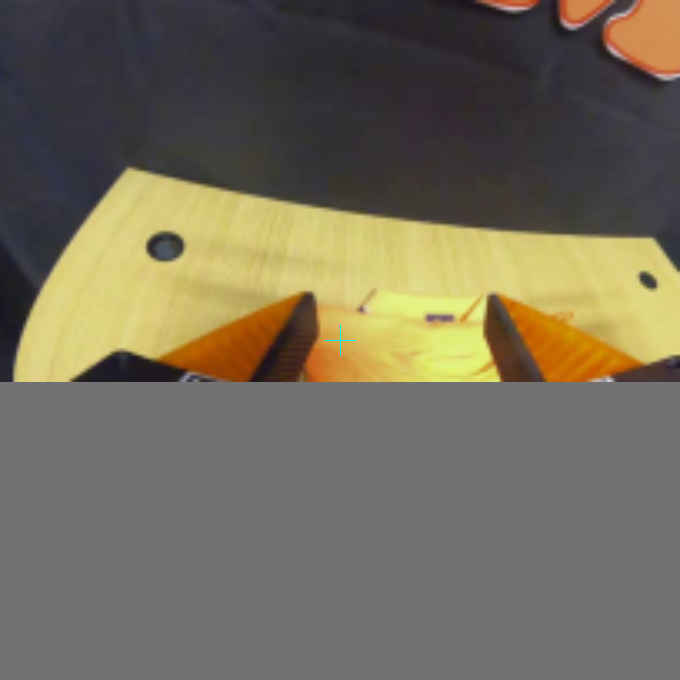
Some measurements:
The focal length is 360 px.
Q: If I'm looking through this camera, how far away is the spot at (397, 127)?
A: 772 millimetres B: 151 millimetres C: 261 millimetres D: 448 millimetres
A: D
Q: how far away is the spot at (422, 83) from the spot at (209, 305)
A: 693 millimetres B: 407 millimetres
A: B
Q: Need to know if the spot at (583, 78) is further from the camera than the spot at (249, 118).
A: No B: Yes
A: A
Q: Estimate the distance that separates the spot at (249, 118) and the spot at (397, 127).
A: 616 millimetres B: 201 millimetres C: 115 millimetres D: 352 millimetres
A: B
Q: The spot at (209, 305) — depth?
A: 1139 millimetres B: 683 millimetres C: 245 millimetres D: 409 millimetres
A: D
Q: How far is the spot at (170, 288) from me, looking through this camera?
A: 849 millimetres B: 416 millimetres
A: B
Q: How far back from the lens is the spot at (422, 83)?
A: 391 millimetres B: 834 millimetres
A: A
